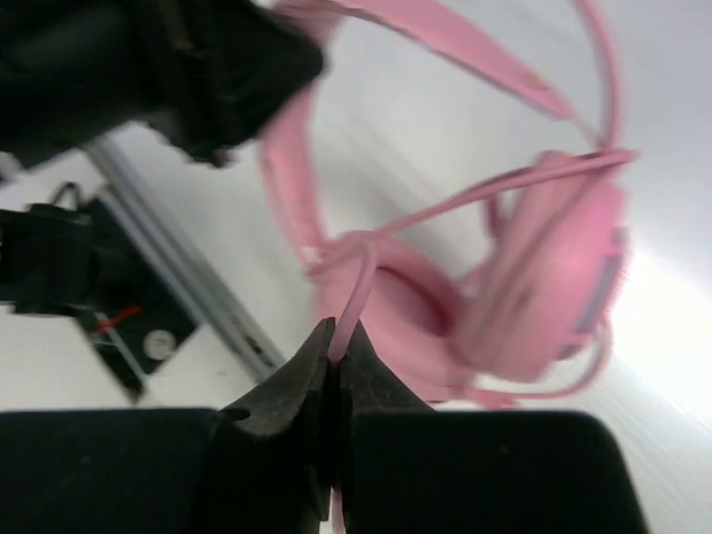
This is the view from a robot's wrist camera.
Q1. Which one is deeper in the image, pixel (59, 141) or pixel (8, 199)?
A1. Probably pixel (8, 199).

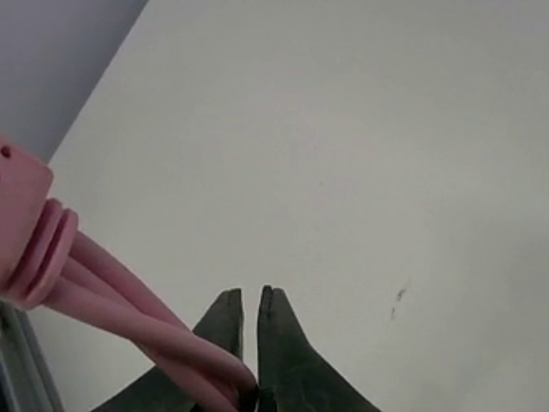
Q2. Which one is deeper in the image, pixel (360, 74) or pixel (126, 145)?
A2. Probably pixel (126, 145).

